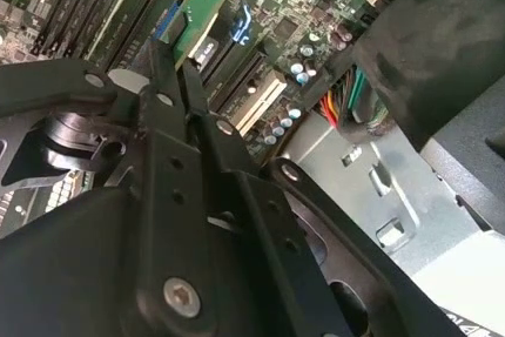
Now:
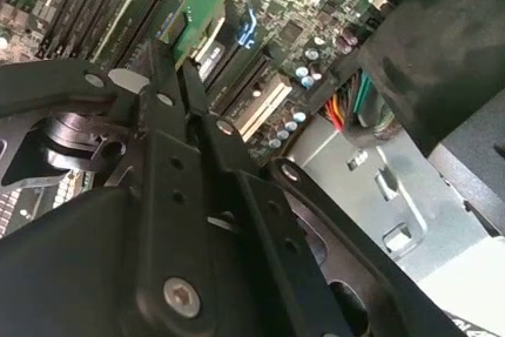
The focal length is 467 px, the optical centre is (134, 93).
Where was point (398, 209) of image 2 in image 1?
[392, 204]
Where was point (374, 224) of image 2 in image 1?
[368, 220]
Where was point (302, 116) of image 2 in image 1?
[297, 113]
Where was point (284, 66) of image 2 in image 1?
[279, 62]
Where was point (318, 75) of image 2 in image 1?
[313, 72]
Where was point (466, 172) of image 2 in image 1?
[458, 166]
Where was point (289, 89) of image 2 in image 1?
[284, 86]
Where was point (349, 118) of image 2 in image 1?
[343, 114]
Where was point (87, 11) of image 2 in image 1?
[82, 7]
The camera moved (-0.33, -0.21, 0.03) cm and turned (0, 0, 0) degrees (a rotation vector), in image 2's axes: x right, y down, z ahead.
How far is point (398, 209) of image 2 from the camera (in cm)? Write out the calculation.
Same point in image 1: (392, 204)
Lens distortion: small
Without the rotation = (392, 204) rotated by (0, 0, 0) degrees = (392, 204)
Shift in x = 392 - 398 = -6 px, too small to triangulate
Depth by eye ≈ 23.2 cm
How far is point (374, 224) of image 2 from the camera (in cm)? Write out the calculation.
Same point in image 1: (368, 220)
Lens distortion: small
Without the rotation = (368, 220) rotated by (0, 0, 0) degrees = (368, 220)
Shift in x = 368 - 374 = -6 px, too small to triangulate
Depth by eye ≈ 24.2 cm
